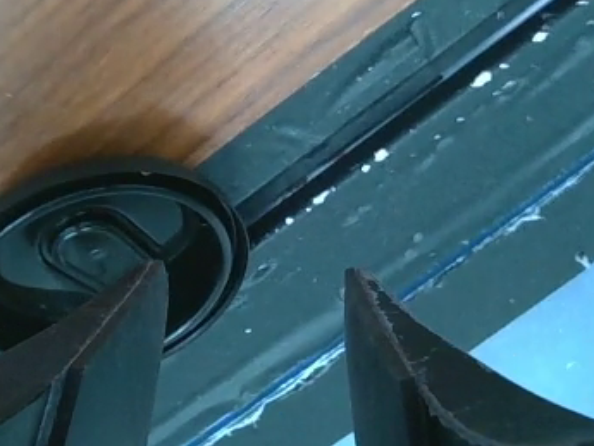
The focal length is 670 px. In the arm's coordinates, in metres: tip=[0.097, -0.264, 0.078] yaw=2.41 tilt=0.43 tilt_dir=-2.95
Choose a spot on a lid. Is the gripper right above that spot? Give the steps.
Lid: pixel (66, 233)
Spot straight below the gripper: (200, 141)
Error right in the picture ≈ -0.043 m
Error up in the picture ≈ -0.022 m
Picture right, in the arm's axes = (cos(yaw), sin(yaw)) = (cos(2.41), sin(2.41)) = (-0.744, 0.668)
Picture up, in the arm's axes = (-sin(yaw), cos(yaw)) = (-0.668, -0.744)
Move = error right × picture right + error up × picture up = -0.043 × (-0.744, 0.668) + (-0.022) × (-0.668, -0.744) = (0.047, -0.012) m
New position = tip + move = (0.097, -0.264) + (0.047, -0.012) = (0.144, -0.276) m
Length of the move = √(0.047² + (-0.012)²) = 0.049 m
Lined up (within 0.02 m)? 0.049 ≥ 0.02, so no
